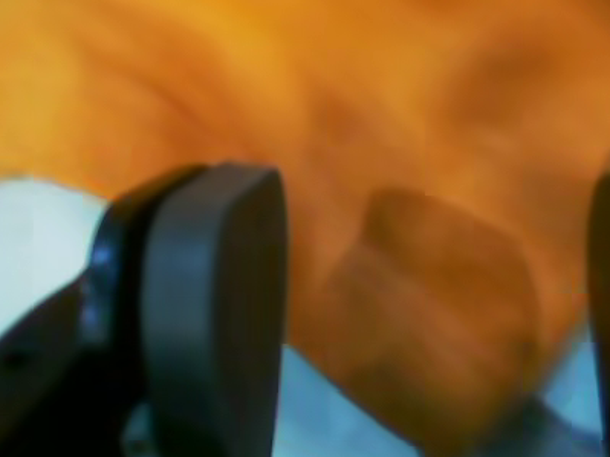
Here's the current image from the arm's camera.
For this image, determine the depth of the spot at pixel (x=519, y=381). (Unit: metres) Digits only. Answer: 0.128
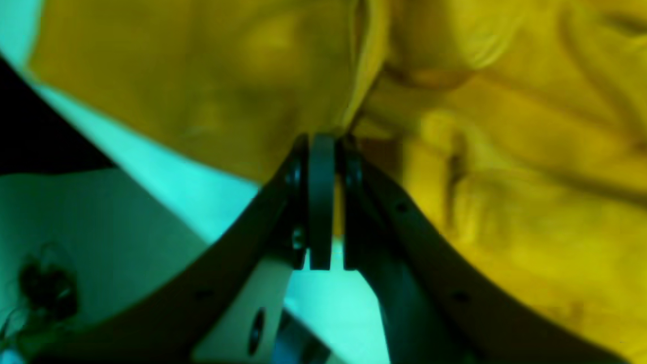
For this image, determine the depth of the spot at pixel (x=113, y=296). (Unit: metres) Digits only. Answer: 1.729
